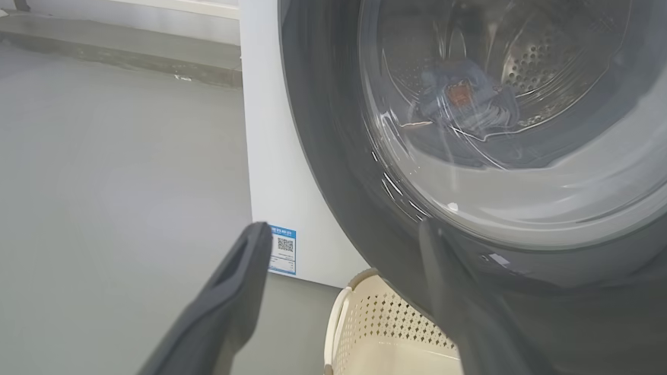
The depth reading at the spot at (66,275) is 63.4cm.
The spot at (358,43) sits 39.7cm from the camera.
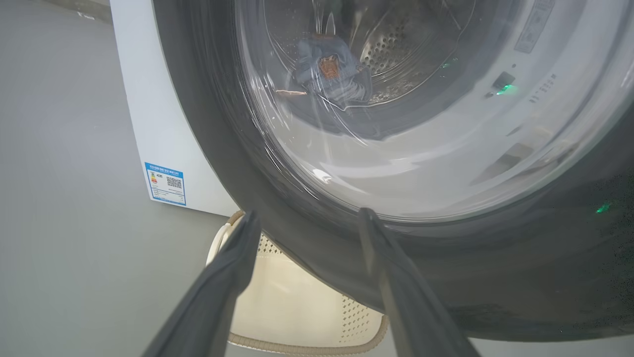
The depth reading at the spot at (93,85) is 62.7cm.
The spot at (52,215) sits 41.5cm from the camera.
